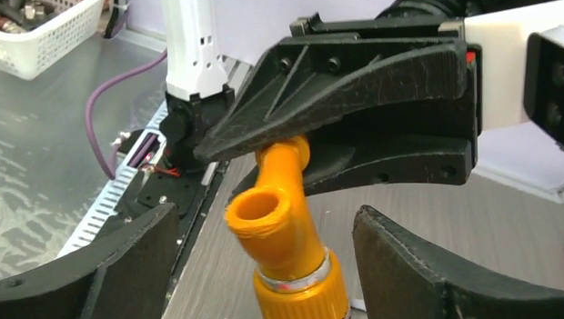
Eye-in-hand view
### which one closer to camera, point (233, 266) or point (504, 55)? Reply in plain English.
Point (504, 55) is in front.

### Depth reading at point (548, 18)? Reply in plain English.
It's 16 cm away.

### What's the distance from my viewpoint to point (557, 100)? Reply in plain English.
About 16 cm.

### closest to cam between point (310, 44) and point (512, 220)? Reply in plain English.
The closer one is point (310, 44).

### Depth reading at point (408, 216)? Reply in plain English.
Looks like 64 cm.

